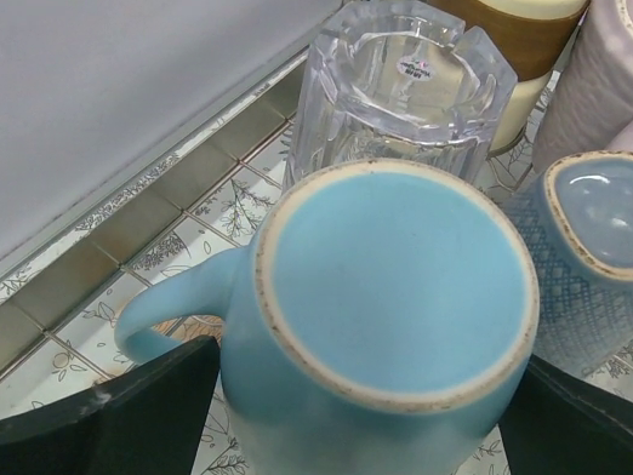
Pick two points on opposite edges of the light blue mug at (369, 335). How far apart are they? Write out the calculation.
True size ≈ 6.8 cm
Endpoints: (258, 230), (480, 440)
Size in the image = √((480 - 258)² + (440 - 230)²) = 306 px
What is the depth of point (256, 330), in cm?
9.3
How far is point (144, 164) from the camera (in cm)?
34.1
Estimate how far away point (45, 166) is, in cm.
28.3
